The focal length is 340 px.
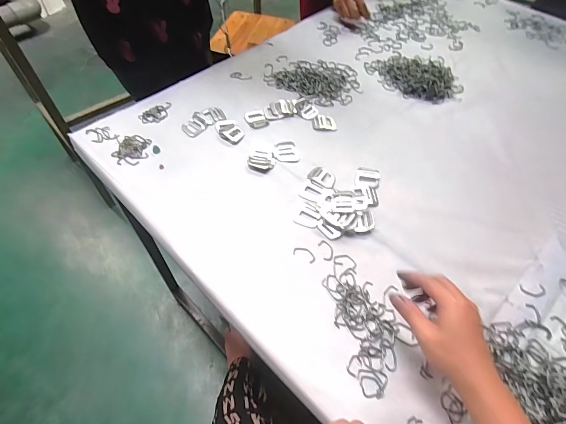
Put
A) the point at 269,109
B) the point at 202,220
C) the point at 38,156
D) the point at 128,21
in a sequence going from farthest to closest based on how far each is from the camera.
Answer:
the point at 38,156 > the point at 128,21 > the point at 269,109 > the point at 202,220

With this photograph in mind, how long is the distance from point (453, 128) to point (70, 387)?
4.420 ft

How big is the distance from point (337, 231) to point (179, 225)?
24.4cm

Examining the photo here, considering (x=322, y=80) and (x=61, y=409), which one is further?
(x=61, y=409)

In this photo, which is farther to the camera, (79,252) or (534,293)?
(79,252)

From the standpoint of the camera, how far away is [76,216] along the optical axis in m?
1.534

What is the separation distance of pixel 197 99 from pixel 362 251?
0.472 m

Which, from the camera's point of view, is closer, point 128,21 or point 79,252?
point 128,21

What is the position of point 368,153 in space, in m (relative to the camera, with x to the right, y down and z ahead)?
(0.158, -0.108, 0.628)

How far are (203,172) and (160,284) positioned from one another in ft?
2.803

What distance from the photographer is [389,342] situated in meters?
0.425

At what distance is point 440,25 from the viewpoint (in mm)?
958

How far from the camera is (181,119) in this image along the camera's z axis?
0.679m

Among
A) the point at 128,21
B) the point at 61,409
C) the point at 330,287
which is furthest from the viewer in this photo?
the point at 61,409

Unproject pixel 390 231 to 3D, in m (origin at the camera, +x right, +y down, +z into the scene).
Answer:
(0.167, 0.030, 0.528)

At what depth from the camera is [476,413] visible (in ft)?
0.982

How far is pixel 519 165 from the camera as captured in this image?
0.622 meters

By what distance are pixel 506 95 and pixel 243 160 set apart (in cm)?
60.8

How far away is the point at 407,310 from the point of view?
1.207ft

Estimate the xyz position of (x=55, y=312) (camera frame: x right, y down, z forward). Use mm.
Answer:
(-851, 377, 1267)

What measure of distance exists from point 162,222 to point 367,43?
709 millimetres

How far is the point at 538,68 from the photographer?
2.692 ft

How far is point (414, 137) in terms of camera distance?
0.661m
